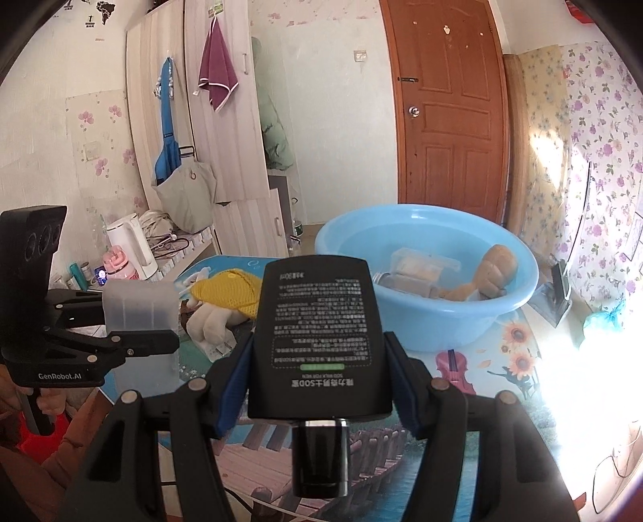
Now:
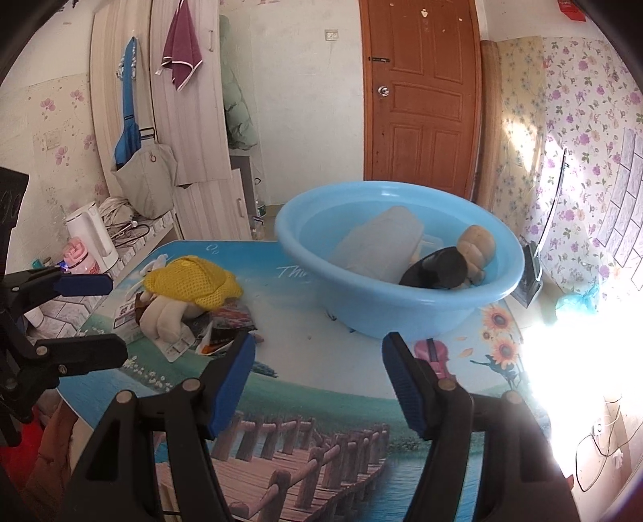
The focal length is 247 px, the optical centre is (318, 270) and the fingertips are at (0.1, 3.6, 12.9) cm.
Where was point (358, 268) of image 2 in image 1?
[388, 282]
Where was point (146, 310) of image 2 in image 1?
[192, 315]
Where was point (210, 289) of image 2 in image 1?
[254, 299]
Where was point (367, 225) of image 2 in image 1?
[397, 246]
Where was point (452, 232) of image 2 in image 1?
[477, 251]
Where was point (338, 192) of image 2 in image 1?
[372, 215]
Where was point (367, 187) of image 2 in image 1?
[398, 210]
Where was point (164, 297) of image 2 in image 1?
[210, 304]
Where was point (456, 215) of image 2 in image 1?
[480, 235]
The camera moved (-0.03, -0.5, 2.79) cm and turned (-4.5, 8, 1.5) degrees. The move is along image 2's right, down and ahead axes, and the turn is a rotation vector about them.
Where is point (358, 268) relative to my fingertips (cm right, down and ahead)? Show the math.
Same point in image 1: (388, 282)
Lens distortion: small
Corrected for the turn = (388, 282) rotated by (4.5, -8, -1.5) degrees = (352, 261)
Shift in y = 261 - 268 = -7 px, too small to triangulate
Estimated depth ≈ 16.2 cm
Right of the camera = (x - centre x) * depth / focal length = (358 - 318) * 16.2 / 247 = 2.6 cm
Down from the camera = (y - centre y) * depth / focal length = (268 - 270) * 16.2 / 247 = -0.1 cm
From the fingertips = (right, down, depth) - fingertips = (2.6, -0.1, 16.2) - (0.1, 3.6, 12.9) = (2.5, -3.7, 3.3) cm
Between the fingers? no
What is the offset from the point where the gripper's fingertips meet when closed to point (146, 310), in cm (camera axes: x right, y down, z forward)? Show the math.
Same point in image 1: (192, 315)
Lens distortion: too large to triangulate
Estimated depth ≈ 19.3 cm
Right of the camera ≈ -16.6 cm
Down from the camera ≈ 3.9 cm
From the fingertips = (right, down, depth) - fingertips = (-16.6, 3.9, 19.3) - (0.1, 3.6, 12.9) = (-16.7, 0.3, 6.4) cm
Between the fingers? no
